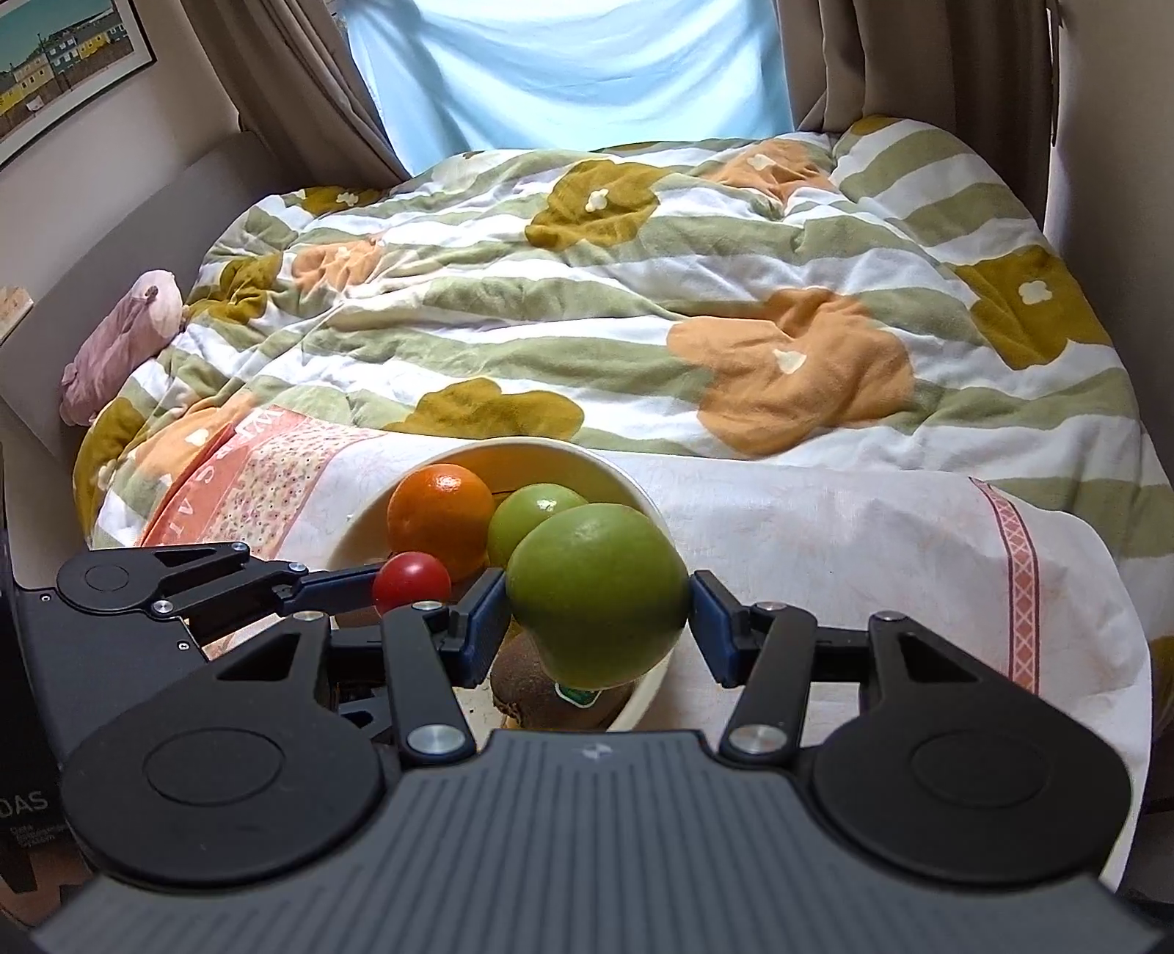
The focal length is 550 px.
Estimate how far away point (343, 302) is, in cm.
91.8
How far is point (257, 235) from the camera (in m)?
1.14
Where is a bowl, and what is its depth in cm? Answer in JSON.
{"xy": [507, 465], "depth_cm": 30.6}
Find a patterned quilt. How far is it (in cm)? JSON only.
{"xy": [858, 299], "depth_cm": 59.3}
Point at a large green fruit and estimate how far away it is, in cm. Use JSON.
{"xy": [596, 584], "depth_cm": 12.0}
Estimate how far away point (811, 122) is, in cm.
95.5
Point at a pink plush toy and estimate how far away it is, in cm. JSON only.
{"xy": [144, 323], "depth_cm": 85.7}
